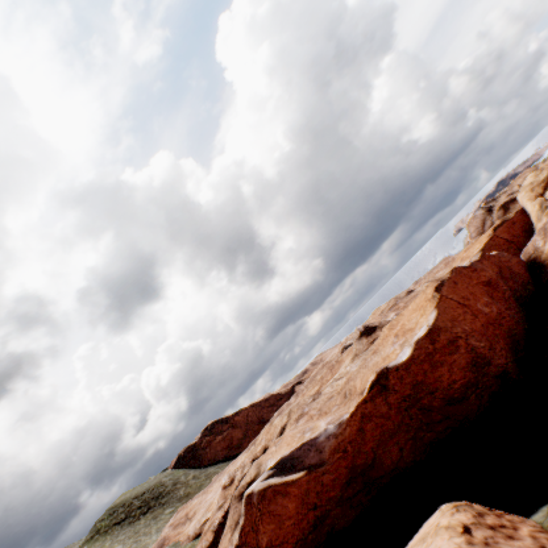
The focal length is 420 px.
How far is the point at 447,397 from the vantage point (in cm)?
2801

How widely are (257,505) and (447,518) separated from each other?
974cm

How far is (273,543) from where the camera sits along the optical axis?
845 inches

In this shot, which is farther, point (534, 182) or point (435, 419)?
point (534, 182)

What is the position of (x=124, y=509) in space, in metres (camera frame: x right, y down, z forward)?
(-22.04, 34.86, 55.94)

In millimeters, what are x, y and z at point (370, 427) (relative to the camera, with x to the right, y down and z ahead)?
(5864, 9626, 25524)

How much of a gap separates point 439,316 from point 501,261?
18756 millimetres

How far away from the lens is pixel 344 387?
3473 cm

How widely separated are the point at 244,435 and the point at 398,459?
4534cm

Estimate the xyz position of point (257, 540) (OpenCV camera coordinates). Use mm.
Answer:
(-910, 14863, 21486)

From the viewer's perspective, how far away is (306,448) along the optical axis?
80.5ft

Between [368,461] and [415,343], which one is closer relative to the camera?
[368,461]

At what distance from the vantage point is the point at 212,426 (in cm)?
6866

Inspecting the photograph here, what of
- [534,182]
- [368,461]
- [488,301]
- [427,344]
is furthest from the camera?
[534,182]

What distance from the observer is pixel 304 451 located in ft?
80.4

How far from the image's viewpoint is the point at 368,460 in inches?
980

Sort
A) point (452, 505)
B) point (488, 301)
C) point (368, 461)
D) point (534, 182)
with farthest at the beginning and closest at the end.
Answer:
point (534, 182), point (488, 301), point (368, 461), point (452, 505)

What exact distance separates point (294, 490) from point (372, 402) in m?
7.28

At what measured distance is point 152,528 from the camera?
4621cm

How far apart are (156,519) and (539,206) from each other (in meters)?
60.4

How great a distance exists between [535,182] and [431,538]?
5669 centimetres

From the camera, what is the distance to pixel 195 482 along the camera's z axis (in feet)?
183
